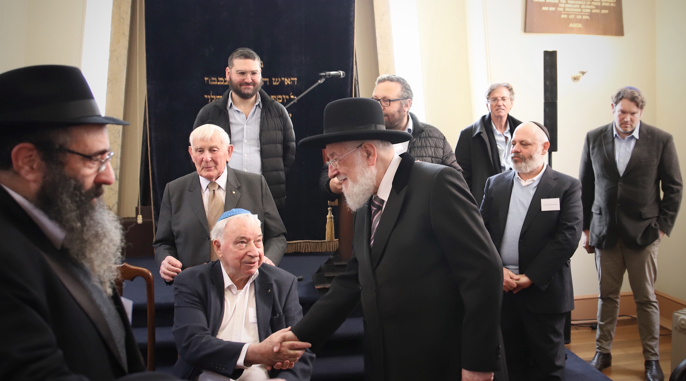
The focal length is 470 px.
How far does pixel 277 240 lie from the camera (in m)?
2.89

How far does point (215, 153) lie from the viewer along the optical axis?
268cm

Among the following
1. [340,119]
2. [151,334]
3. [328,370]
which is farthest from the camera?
[328,370]

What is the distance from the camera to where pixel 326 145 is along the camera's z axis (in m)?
1.98

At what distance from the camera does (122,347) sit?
3.71ft

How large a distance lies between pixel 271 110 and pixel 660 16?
4.01 m

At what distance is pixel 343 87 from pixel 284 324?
3.10m

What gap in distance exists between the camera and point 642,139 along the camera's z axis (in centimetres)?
365

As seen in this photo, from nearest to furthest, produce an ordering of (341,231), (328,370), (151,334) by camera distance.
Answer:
(151,334)
(328,370)
(341,231)

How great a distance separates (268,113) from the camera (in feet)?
12.0

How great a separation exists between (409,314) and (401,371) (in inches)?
8.6

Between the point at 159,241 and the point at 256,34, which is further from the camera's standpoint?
the point at 256,34

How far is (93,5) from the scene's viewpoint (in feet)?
15.5

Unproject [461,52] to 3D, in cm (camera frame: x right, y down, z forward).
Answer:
(125, -146, 497)

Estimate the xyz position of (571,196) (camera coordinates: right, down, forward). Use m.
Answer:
(1.42, 0.03, 2.92)

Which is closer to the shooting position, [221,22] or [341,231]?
[341,231]

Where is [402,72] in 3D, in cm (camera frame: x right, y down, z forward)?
(64, -127, 509)

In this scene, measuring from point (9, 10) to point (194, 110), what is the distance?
178cm

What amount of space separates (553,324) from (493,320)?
143 cm

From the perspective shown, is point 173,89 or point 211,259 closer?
point 211,259

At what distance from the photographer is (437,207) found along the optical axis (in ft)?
5.53

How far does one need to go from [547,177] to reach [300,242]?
274 cm

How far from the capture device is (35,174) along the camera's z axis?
1.07 metres
